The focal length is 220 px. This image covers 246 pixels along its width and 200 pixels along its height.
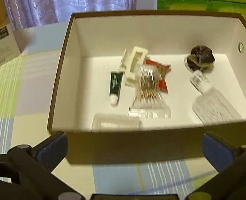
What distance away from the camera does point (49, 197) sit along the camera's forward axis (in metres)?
0.07

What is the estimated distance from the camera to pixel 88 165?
33.9 cm

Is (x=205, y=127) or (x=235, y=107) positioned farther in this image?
(x=235, y=107)

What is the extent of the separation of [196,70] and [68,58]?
0.823 ft

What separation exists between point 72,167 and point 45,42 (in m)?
0.33

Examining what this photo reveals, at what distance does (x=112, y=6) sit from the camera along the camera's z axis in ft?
4.41

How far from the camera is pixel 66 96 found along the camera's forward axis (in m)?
0.33

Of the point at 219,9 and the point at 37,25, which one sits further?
the point at 37,25

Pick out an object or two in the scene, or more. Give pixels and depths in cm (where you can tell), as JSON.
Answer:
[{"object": "small bottle", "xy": [201, 82], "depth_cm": 41.1}, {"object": "white clip", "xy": [134, 61]}, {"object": "red packet", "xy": [163, 72], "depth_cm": 42.7}, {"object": "green tube", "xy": [115, 85], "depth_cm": 42.4}, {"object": "dark scrunchie", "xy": [201, 58], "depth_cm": 42.2}]

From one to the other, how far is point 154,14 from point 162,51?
3.86 inches

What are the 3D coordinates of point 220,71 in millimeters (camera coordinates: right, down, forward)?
(211, -61, 450)

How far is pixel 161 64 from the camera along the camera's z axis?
450 mm

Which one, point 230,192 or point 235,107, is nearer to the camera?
point 230,192

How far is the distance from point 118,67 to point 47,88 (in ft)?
0.50

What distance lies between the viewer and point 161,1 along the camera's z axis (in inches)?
19.63

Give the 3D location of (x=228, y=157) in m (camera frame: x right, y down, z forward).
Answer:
(0.049, 0.028, 0.095)

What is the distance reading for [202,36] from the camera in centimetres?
43.5

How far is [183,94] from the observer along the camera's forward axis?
1.372 ft
